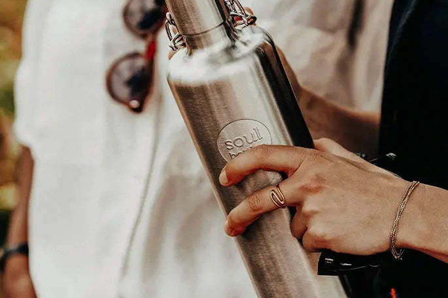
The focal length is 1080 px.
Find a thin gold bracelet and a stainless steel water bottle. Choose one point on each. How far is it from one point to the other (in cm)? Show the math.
Thin gold bracelet: pixel (397, 219), depth: about 74.7 cm
Stainless steel water bottle: pixel (242, 120), depth: about 78.5 cm
Offset in the image plane: about 12.8 cm
Depth offset = 78.5 - 74.7 = 3.8 cm
Straight-line distance = sqrt(offset in the image plane^2 + depth offset^2) = sqrt(12.8^2 + 3.8^2) = 13.4 cm
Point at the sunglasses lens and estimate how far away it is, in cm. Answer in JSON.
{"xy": [131, 80], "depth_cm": 104.8}
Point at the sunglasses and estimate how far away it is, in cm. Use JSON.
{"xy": [136, 63], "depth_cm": 104.9}
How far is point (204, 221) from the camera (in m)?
1.065
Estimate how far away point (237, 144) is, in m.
0.789
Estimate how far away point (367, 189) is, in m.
0.752
